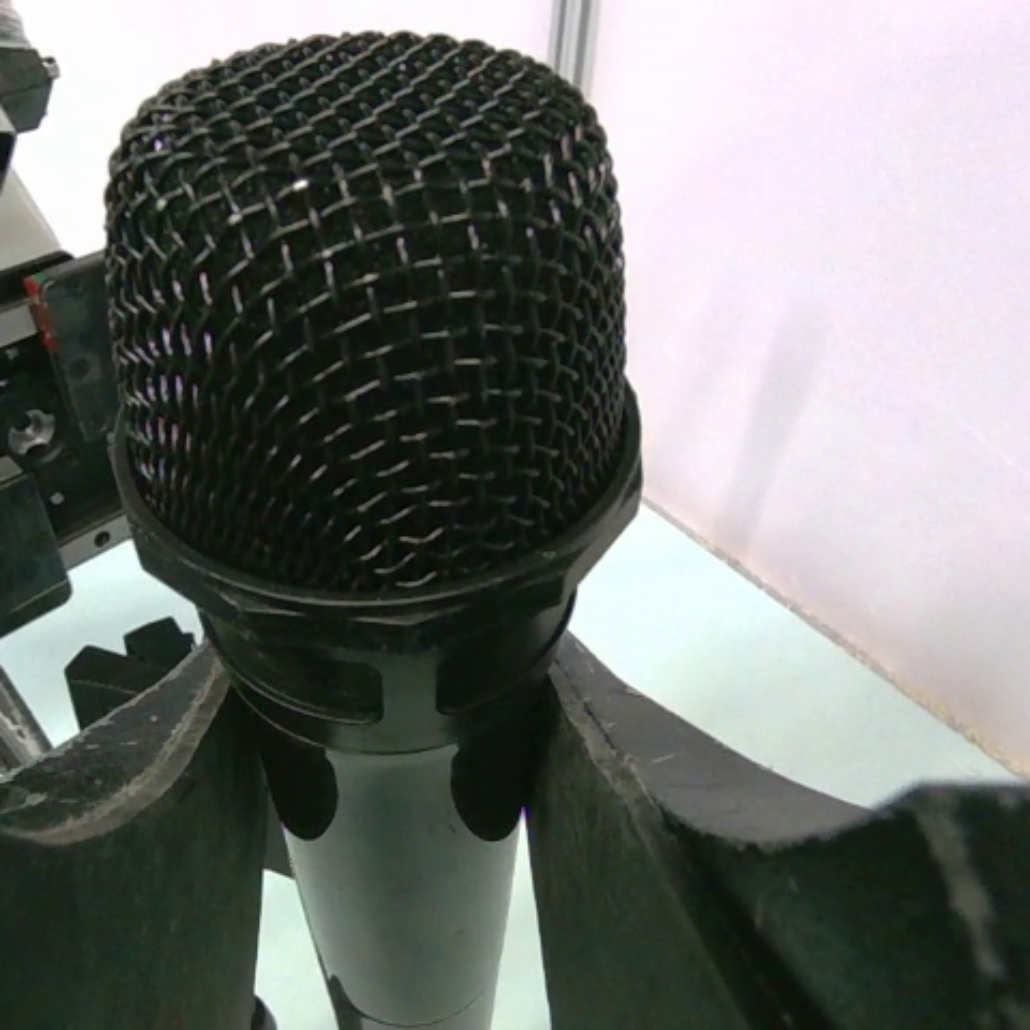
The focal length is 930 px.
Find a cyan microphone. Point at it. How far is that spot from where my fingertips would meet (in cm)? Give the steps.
Where the fingertips would meet: pixel (397, 625), depth ≈ 14.9 cm
Cyan microphone: pixel (376, 434), depth ≈ 7.2 cm
Ahead = object depth - fingertip depth = 7.2 - 14.9 = -7.7 cm
Right of the fingertips ≈ -0.1 cm
Down from the fingertips ≈ -2.4 cm
Total distance = √(ahead² + right² + down²) = √((-7.7)² + (-0.1)² + (-2.4)²) = 8.1 cm
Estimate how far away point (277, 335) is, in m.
0.07
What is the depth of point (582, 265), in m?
0.08
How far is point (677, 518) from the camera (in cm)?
89.5
